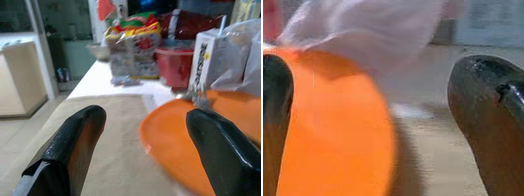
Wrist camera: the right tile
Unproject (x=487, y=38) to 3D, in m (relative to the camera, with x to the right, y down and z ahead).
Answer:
(0.083, -0.054, 0.352)

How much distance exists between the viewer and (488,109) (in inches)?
3.38

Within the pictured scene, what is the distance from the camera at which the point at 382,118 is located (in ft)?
0.674

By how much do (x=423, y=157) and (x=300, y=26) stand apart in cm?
12.8

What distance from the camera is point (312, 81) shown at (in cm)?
25.5

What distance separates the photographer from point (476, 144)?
0.316 feet

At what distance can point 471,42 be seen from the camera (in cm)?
35.7

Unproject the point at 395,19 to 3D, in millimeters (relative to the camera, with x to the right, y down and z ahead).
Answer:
(1, -53, 254)

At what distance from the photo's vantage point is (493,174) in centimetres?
8.9

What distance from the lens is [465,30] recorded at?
0.351m

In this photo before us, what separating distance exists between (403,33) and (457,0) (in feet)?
0.325

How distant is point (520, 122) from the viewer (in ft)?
0.242

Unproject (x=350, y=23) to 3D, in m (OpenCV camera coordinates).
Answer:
(-0.029, -0.050, 0.250)

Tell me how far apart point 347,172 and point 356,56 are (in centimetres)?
11.0

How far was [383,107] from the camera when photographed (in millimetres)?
214

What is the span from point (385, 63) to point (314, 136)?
9.2 centimetres
